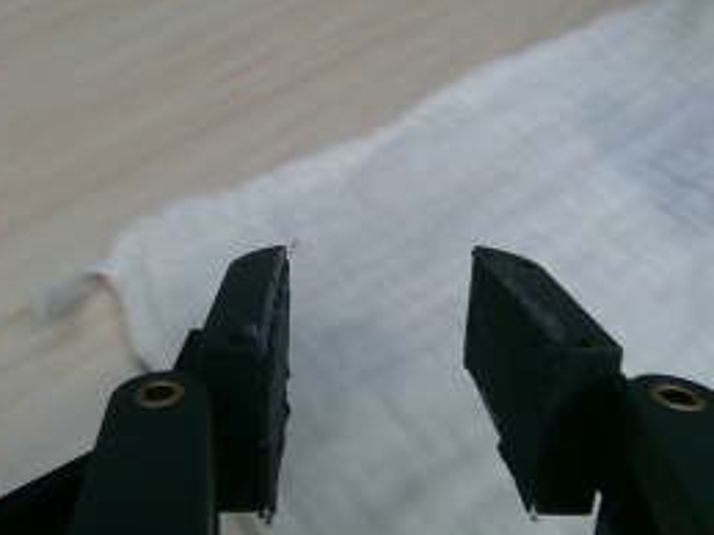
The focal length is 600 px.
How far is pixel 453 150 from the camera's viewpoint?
227mm

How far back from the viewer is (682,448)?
0.062 m

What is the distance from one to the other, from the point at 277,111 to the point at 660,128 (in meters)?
0.151

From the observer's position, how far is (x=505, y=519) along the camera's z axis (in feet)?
0.523

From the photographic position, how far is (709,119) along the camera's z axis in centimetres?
24.3

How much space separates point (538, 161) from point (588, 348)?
16.5 cm

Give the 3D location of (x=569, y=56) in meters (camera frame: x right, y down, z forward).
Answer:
(0.091, -0.091, 0.259)

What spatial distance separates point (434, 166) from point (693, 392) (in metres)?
0.159

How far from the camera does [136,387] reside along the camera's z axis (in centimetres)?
7.1

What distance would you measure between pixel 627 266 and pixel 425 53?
0.396 ft

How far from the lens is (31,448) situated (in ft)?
0.525

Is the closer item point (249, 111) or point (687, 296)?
point (687, 296)

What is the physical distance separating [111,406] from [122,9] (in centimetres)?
24.5

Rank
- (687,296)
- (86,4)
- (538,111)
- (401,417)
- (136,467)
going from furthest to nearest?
(86,4), (538,111), (687,296), (401,417), (136,467)

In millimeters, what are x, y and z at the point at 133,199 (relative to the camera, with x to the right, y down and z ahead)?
(-78, -24, 206)

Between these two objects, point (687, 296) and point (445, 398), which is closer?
point (445, 398)

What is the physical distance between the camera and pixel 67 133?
0.220 m

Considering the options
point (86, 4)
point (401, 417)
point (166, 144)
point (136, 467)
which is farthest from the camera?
point (86, 4)

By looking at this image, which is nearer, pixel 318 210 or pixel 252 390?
pixel 252 390

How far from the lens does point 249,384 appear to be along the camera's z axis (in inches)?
2.94

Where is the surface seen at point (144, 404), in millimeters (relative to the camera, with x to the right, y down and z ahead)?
(-24, 16, 68)

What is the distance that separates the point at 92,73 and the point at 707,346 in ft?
0.802

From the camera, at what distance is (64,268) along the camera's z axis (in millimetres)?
190
